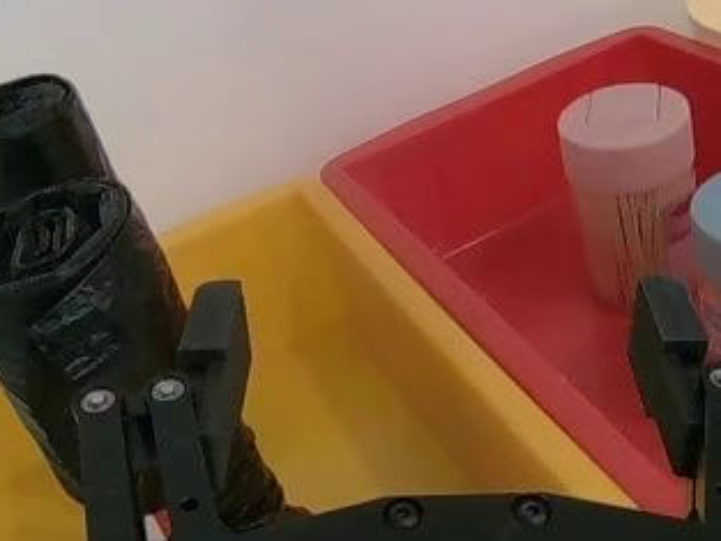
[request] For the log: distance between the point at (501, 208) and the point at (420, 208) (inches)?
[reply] 1.7 inches.
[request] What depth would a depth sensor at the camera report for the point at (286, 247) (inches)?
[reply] 15.6 inches.
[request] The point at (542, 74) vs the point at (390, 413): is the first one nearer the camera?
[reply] Nope.
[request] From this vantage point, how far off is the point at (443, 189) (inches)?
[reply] 16.7 inches.
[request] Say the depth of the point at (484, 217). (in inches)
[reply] 17.2 inches.
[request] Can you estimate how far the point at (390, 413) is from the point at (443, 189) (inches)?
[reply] 4.5 inches.
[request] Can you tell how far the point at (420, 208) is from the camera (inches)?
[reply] 16.6 inches.
